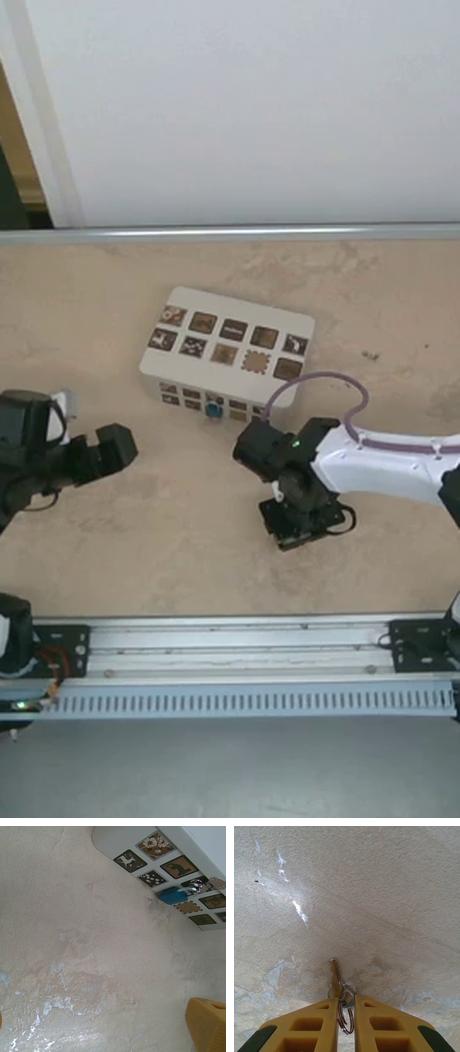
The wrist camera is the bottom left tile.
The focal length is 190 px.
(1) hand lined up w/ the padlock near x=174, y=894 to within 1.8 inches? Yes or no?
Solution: No.
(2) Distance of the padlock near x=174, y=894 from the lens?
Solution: 8.8 inches.
